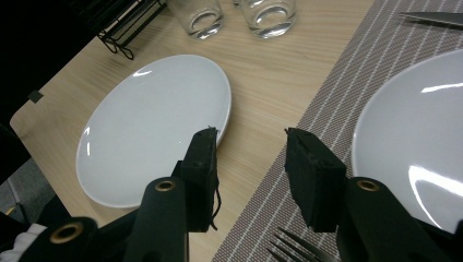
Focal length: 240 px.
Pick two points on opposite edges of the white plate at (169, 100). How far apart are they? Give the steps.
Actual size ≈ 20.1 cm
Edges: (79, 183), (222, 70)
Size in the image = √((222 − 79)² + (183 − 70)²) = 182 px
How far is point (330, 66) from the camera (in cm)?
25.0
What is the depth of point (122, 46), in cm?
37.5
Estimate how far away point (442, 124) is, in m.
0.177
